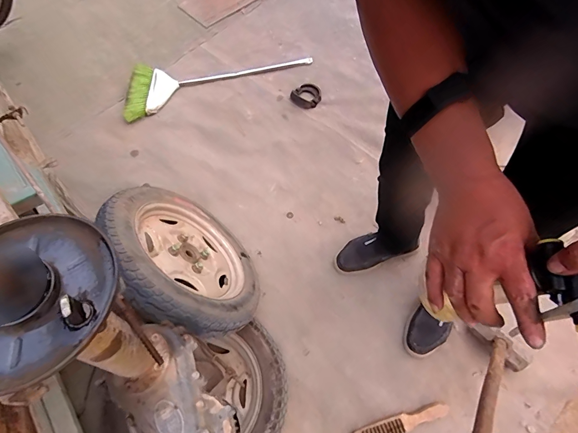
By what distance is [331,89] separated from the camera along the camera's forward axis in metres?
1.377

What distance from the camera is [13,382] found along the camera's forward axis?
245 millimetres

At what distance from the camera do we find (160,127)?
133.2cm

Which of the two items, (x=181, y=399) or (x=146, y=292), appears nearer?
(x=181, y=399)

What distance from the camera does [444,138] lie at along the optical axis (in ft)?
1.117

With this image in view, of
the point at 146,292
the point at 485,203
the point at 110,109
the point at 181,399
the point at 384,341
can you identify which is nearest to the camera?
the point at 485,203

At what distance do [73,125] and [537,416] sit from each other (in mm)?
1704

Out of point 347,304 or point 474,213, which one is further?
point 347,304

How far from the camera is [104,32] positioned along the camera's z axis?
5.333 ft

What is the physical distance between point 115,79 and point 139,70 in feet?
0.554

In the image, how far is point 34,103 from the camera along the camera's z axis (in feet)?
4.516

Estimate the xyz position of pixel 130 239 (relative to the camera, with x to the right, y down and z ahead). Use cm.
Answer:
(-32.4, 4.8, 71.3)

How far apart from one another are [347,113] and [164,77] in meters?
0.751

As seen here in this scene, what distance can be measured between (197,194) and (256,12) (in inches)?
37.89

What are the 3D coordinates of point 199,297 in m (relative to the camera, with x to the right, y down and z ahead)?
(-0.192, 0.174, 0.743)

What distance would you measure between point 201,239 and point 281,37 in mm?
1050

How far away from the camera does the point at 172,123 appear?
4.400ft

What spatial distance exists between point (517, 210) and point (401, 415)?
2.375ft

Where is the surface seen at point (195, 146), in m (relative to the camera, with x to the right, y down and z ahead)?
(-0.351, -0.261, 1.299)

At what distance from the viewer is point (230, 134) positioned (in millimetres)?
1315

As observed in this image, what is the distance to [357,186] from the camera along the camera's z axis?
118.4 cm

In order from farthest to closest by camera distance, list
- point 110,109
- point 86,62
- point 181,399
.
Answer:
1. point 86,62
2. point 110,109
3. point 181,399
